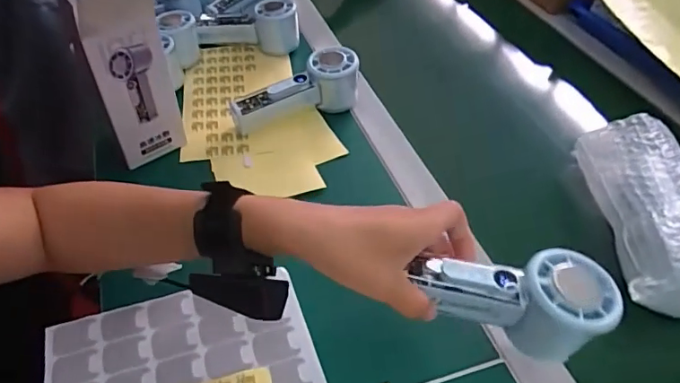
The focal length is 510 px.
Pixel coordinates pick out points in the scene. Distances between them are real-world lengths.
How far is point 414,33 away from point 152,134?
2.205 feet

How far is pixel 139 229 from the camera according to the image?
1.152 feet

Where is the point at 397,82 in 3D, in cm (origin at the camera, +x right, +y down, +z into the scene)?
(12.5, -24.4, 114.1)

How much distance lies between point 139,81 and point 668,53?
570 mm

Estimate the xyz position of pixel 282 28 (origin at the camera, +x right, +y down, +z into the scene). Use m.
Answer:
(-0.077, -0.215, 0.656)

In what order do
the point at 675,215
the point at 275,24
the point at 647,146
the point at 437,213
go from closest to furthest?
the point at 437,213 → the point at 675,215 → the point at 647,146 → the point at 275,24

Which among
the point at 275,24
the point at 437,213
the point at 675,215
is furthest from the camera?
the point at 275,24

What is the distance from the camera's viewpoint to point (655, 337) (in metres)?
0.648

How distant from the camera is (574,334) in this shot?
1.140 ft

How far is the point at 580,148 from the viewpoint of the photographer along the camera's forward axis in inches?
21.34

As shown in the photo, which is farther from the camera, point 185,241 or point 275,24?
point 275,24

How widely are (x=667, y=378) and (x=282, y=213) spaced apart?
21.81 inches

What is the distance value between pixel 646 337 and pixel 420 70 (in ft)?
2.106

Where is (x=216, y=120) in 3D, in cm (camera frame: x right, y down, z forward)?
(-14.6, -8.4, 58.6)

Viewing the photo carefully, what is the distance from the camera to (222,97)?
0.613 metres

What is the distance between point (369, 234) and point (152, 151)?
30.2 centimetres

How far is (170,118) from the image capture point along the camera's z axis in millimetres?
519

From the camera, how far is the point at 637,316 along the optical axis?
2.141 feet

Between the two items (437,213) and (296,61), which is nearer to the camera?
(437,213)

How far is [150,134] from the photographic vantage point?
0.512m

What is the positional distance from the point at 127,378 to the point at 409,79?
895 millimetres

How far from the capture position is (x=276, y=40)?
0.672 meters

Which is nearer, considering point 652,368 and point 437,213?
point 437,213
